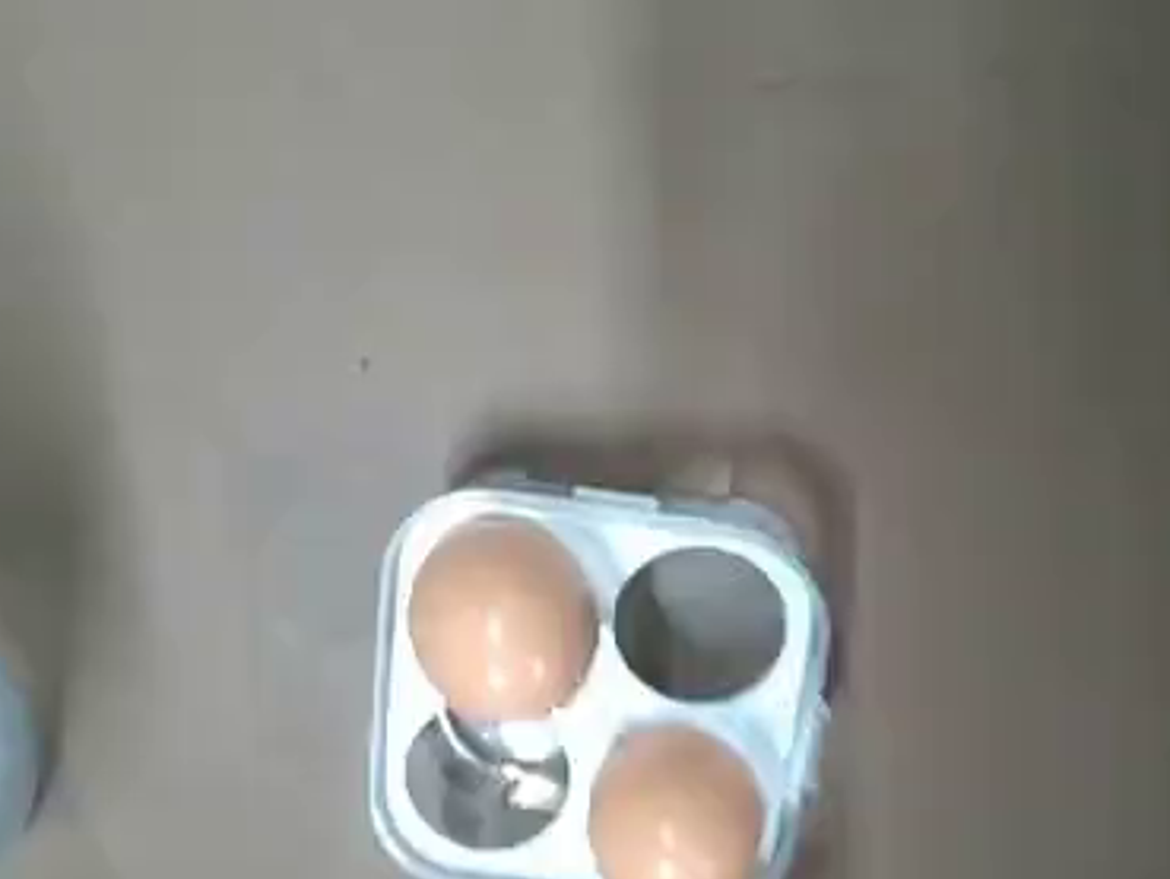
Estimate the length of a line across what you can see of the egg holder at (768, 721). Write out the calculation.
True span ~ 11.1 cm
Edge pixels: (377, 686), (826, 713)
Span in the image = sqrt((826 - 377)**2 + (713 - 686)**2) = 450 px
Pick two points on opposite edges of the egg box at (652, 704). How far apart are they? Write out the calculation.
True span ~ 11.1 cm
Edge pixels: (376, 683), (825, 718)
Span in the image = sqrt((825 - 376)**2 + (718 - 683)**2) = 450 px
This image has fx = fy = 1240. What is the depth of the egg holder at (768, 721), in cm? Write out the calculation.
Depth = focal length * true span / span in the image = 1240 * 11.1 / 450 = 30.6 cm
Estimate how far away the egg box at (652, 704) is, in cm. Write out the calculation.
Depth = focal length * true span / span in the image = 1240 * 11.1 / 450 = 30.6 cm
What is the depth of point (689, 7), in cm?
27.7
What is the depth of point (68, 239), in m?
0.30
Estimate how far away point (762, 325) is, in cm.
29.6
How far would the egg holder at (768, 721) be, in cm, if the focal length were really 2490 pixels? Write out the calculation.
Depth = focal length * true span / span in the image = 2490 * 11.1 / 450 = 61.4 cm
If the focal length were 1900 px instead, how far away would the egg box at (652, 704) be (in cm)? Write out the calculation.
Depth = focal length * true span / span in the image = 1900 * 11.1 / 450 = 46.9 cm
